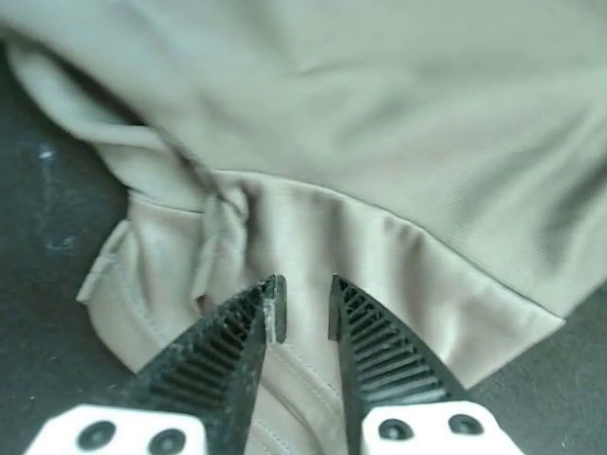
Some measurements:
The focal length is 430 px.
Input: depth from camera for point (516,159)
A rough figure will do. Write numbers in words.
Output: sixteen centimetres
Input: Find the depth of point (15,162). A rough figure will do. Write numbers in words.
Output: fifteen centimetres
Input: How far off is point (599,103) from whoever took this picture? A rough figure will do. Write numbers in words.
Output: fifteen centimetres
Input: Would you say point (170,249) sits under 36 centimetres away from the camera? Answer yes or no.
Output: yes
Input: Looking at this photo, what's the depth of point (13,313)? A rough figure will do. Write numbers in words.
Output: sixteen centimetres
